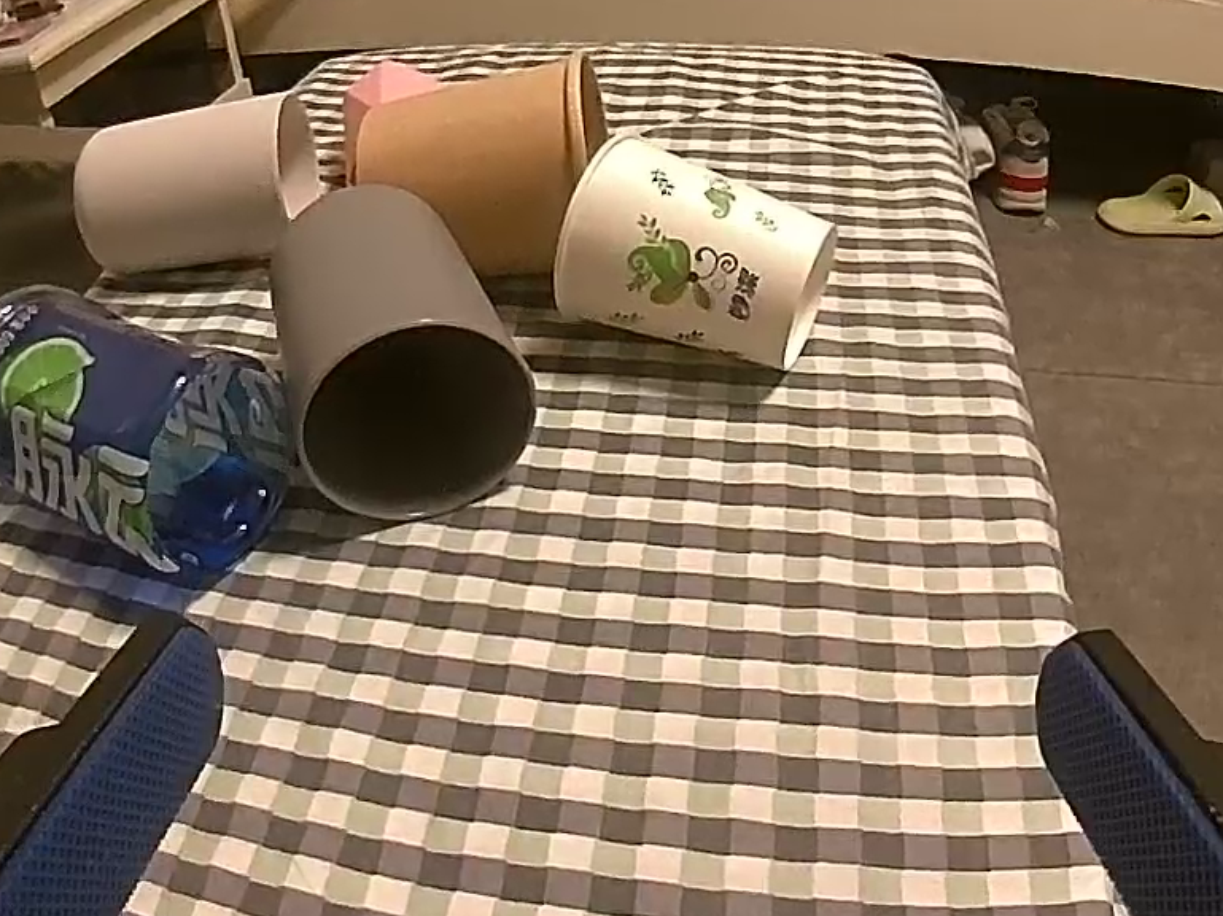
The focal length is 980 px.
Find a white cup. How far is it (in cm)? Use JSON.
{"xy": [175, 199], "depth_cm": 38.2}
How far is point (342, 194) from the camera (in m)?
0.326
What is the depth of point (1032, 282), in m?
1.298
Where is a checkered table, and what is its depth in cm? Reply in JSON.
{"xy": [636, 789], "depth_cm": 21.9}
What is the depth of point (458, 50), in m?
0.616
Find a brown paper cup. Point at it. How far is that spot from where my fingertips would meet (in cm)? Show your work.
Where the fingertips would meet: pixel (642, 616), depth ~ 12.9 cm
Brown paper cup: pixel (477, 167), depth ~ 34.8 cm
Ahead = object depth - fingertip depth = 34.8 - 12.9 = 21.9 cm
Right of the fingertips ~ -5.8 cm
Down from the fingertips ~ -10.1 cm
Total distance = sqrt(ahead**2 + right**2 + down**2) = sqrt(21.9**2 + (-5.8)**2 + (-10.1)**2) = 24.8 cm
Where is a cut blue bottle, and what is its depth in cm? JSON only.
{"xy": [120, 438], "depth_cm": 23.9}
